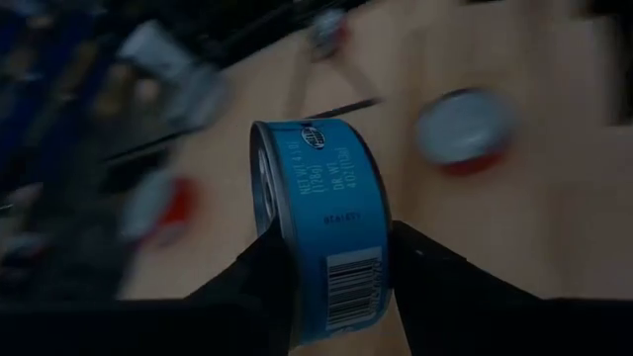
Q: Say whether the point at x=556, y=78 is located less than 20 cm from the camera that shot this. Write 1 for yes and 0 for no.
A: 0
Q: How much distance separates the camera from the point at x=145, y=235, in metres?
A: It's about 0.320 m away.
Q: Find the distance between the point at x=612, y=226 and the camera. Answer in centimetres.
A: Its depth is about 23.5 cm.
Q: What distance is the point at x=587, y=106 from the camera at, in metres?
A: The point at x=587, y=106 sits about 0.278 m away.
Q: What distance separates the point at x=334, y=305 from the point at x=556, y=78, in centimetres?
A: 33.6 cm
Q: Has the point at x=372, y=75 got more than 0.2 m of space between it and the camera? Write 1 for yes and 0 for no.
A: 1
